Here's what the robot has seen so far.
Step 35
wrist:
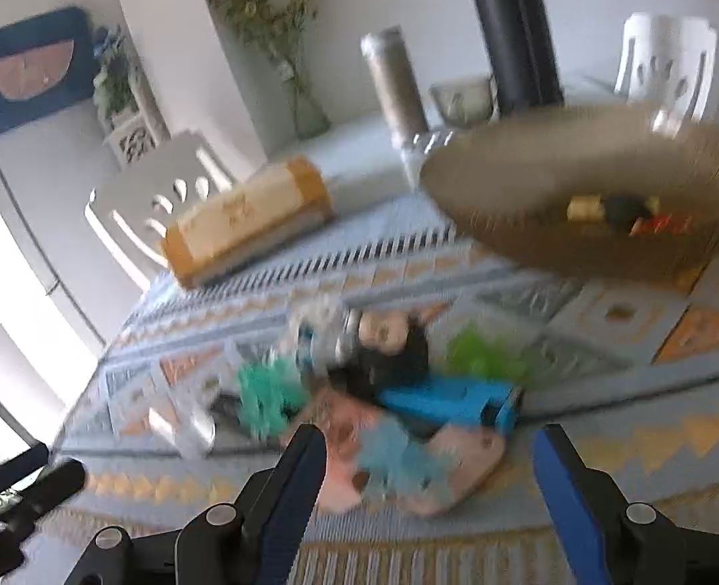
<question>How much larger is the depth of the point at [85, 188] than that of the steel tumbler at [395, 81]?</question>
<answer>0.40 m.</answer>
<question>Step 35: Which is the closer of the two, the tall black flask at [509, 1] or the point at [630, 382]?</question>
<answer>The point at [630, 382].</answer>
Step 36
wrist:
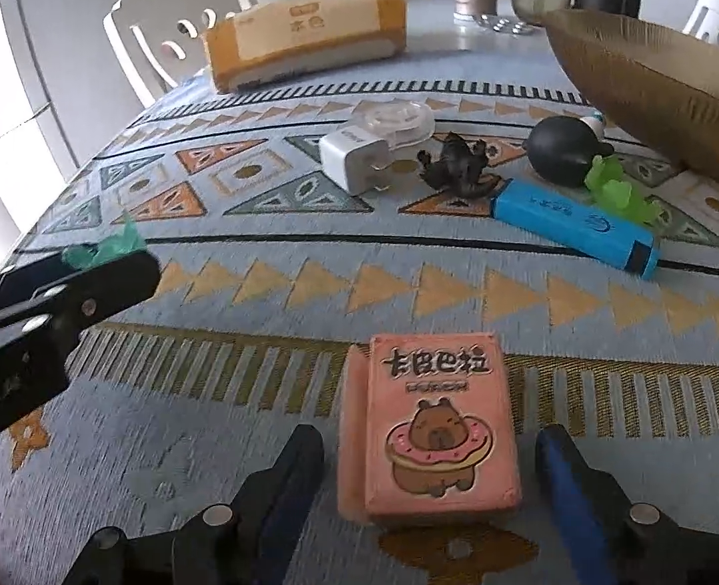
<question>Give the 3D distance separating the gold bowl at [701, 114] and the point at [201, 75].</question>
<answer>0.53 m.</answer>
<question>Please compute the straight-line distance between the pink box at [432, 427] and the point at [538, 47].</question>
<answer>0.48 m.</answer>
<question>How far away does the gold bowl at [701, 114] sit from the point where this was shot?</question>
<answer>0.14 m.</answer>
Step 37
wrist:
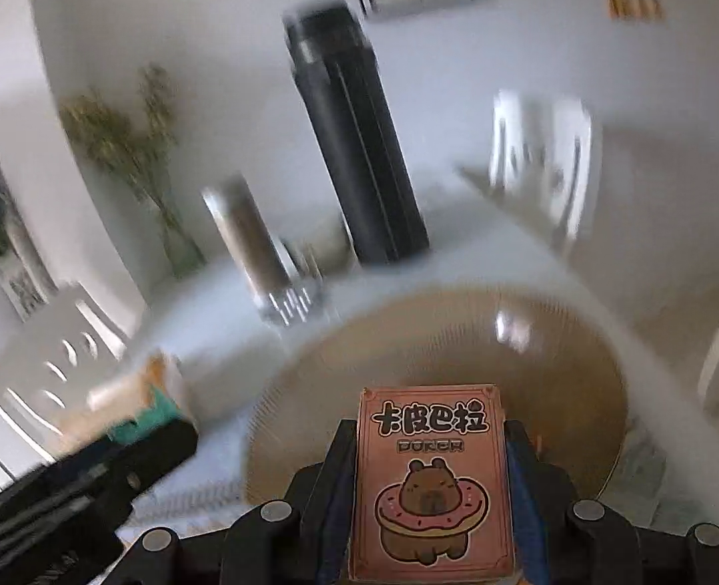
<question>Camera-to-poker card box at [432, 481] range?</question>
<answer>0.10 m.</answer>
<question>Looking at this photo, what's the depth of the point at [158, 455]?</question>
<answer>0.13 m.</answer>
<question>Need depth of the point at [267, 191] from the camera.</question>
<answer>0.95 m.</answer>
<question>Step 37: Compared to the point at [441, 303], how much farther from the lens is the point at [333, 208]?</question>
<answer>0.61 m.</answer>
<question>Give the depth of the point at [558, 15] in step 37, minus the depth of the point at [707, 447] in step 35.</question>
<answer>0.65 m.</answer>
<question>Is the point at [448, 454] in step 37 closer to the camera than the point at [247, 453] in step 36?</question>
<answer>Yes.</answer>
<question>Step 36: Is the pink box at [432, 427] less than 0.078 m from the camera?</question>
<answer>No.</answer>
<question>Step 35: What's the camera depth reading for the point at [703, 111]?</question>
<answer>0.44 m.</answer>
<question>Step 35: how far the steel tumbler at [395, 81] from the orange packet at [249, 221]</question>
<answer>0.34 m.</answer>
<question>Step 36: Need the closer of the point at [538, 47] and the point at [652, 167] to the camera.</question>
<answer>The point at [652, 167].</answer>
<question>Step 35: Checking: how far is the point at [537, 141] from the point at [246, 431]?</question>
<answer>0.35 m.</answer>
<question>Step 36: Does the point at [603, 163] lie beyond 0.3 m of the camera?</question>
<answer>No.</answer>
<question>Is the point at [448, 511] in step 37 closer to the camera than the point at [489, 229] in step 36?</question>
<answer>Yes.</answer>
